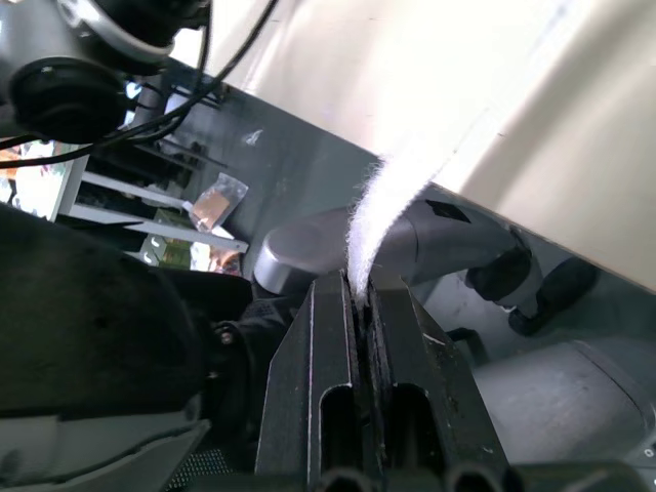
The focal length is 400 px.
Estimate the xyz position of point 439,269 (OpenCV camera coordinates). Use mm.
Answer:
(122, 23, 448)

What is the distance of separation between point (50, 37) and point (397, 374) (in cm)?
26.8

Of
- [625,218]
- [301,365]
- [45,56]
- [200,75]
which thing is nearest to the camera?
[301,365]

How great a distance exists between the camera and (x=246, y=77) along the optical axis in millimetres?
284

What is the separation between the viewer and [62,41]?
222 mm

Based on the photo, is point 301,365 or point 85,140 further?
point 85,140

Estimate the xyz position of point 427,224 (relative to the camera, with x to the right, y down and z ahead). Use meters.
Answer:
(0.103, -0.025, 0.422)

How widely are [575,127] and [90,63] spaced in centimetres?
25.1

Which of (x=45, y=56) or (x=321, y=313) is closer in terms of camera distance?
(x=321, y=313)

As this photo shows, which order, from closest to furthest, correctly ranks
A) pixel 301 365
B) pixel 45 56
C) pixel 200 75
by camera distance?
pixel 301 365 < pixel 45 56 < pixel 200 75

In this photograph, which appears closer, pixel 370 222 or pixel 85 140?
pixel 370 222

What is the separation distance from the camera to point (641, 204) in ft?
0.35

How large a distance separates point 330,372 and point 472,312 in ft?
2.83

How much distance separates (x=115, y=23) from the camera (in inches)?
8.81

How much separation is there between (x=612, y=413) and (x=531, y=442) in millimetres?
61

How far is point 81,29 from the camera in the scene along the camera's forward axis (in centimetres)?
22.5

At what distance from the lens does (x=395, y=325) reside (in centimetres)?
7.1

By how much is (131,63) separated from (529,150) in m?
0.24

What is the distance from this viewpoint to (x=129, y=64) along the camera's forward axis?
0.816 feet

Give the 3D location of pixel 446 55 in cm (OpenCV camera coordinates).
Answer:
(4.7, -7.9, 16.2)

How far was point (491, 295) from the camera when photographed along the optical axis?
2.180 ft

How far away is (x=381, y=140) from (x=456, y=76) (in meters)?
0.04

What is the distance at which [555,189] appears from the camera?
0.12 m
